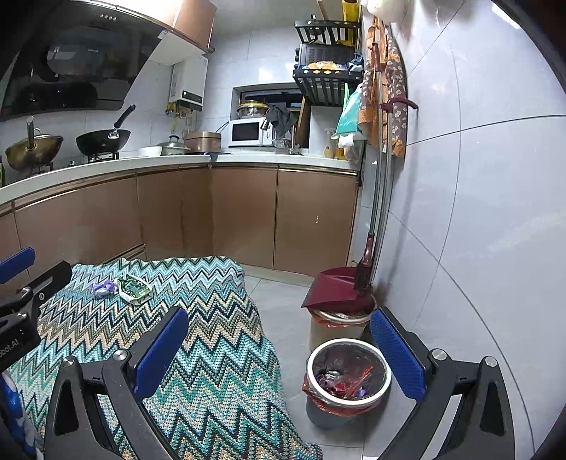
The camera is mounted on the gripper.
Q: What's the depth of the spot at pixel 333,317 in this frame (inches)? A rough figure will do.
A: Approximately 28in
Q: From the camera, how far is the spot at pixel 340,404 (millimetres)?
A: Approximately 412mm
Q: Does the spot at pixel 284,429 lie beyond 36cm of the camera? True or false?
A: False
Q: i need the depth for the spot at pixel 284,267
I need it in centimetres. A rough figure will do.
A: Approximately 139cm
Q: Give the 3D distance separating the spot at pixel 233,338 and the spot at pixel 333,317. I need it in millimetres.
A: Approximately 446mm
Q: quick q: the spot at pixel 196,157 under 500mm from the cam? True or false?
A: False
